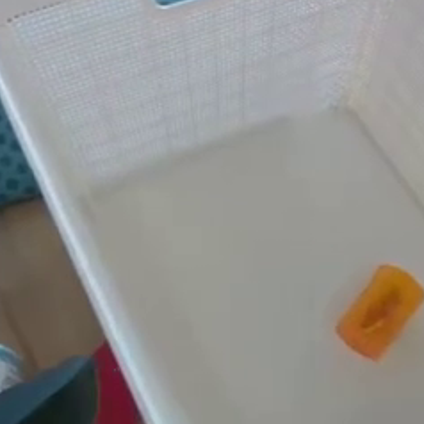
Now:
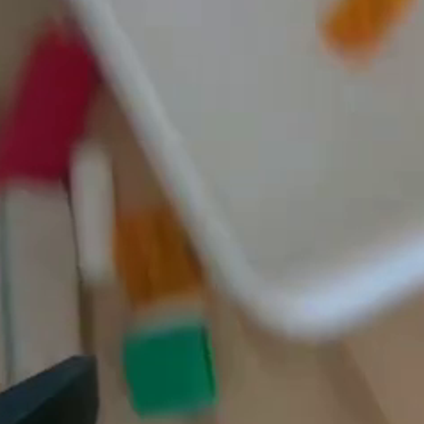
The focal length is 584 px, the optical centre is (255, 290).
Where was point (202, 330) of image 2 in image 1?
out of view
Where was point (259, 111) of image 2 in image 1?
[291, 404]
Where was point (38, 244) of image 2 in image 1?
out of view
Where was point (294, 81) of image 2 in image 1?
[322, 374]
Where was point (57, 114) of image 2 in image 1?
[111, 422]
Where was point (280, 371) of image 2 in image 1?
out of view
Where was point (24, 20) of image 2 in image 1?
[88, 334]
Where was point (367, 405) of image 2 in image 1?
out of view
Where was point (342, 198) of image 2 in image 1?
out of view
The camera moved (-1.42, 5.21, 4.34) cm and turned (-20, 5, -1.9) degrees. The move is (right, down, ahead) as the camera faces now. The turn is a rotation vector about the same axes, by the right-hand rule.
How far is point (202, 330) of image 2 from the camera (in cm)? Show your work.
Match in image 1: out of view, so can't triangulate
Depth ≈ 35.2 cm
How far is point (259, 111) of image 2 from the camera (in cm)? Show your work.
Match in image 1: (291, 404)
Lens distortion: small
Corrected for the turn = (291, 404) rotated by (20, -5, 1.9) degrees = (239, 198)
Parallax in y = 198 − 111 = 87 px
Pixels from centre = 198 − 290 = -92 px
Depth = (focal length × move down − pixels from centre × move ahead) ÷ parallax = (584 × 5.21 − (-92) × 4.34) ÷ 87 = (3042.64 − (-399.28)) ÷ 87 = 3441.92 ÷ 87 = 39.6 cm
